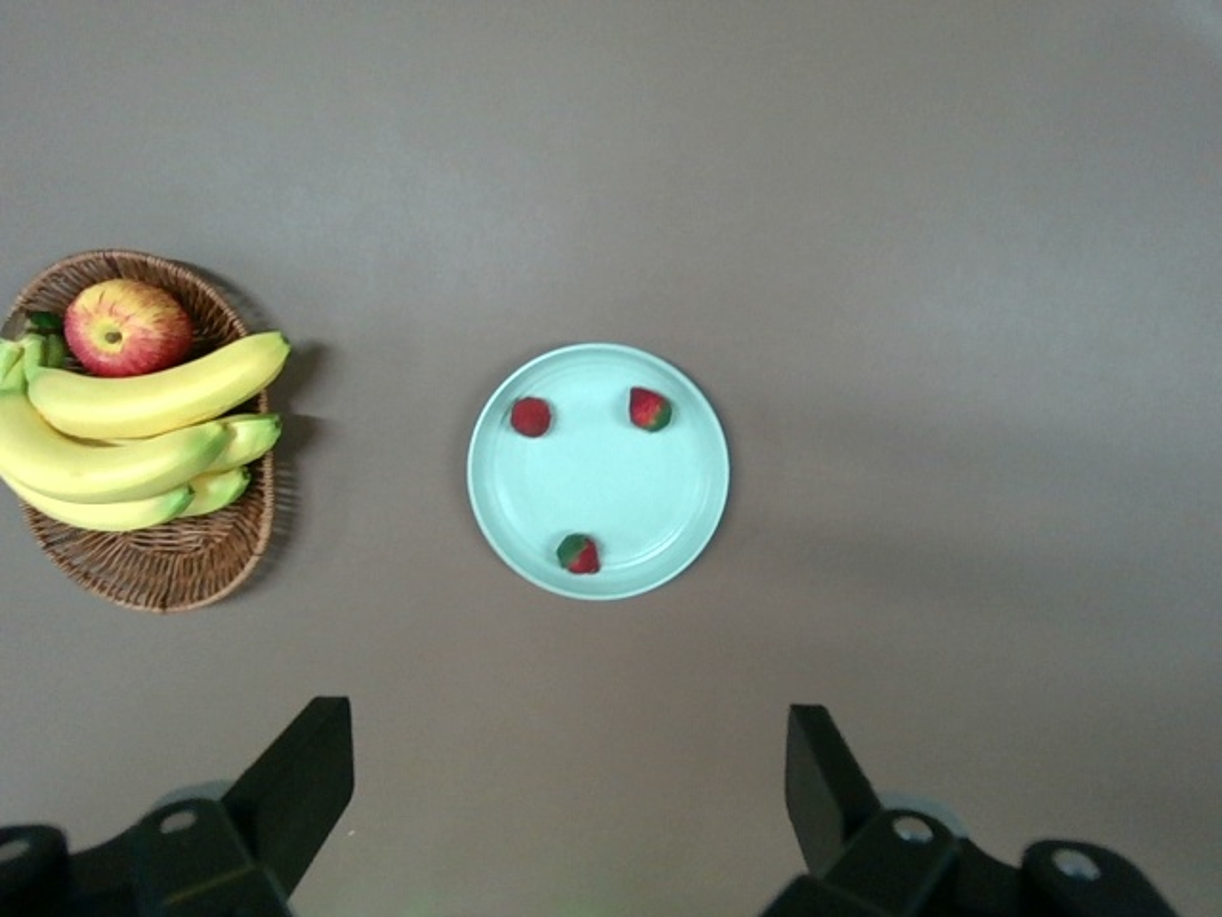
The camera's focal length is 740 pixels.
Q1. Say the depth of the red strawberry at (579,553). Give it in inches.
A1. Roughly 22.7 in from the viewpoint.

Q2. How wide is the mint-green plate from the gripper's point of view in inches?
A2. roughly 7.8 in

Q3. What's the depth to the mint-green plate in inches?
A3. About 23.0 in.

